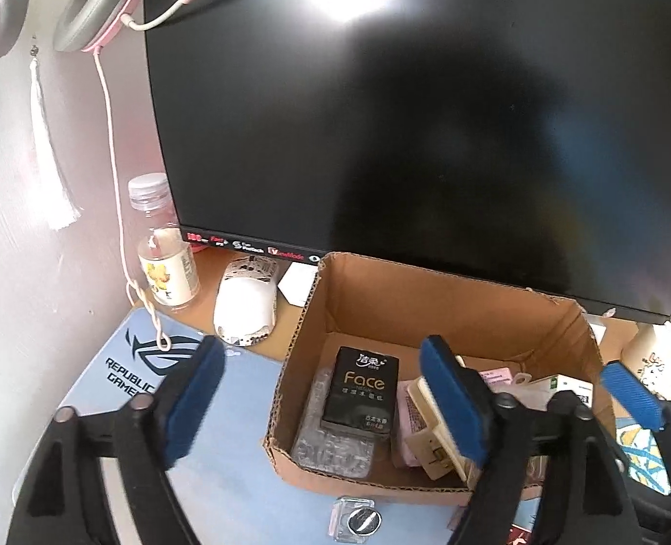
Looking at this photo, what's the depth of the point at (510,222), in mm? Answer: Its depth is about 183 millimeters.
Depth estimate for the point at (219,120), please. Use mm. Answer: It's roughly 166 millimeters from the lens.
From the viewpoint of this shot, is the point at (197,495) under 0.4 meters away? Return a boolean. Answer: True
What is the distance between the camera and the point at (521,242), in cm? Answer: Looks like 19.3 centimeters.
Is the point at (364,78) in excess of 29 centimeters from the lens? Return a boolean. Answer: False
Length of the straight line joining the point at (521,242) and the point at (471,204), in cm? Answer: My estimate is 5.5 centimeters.
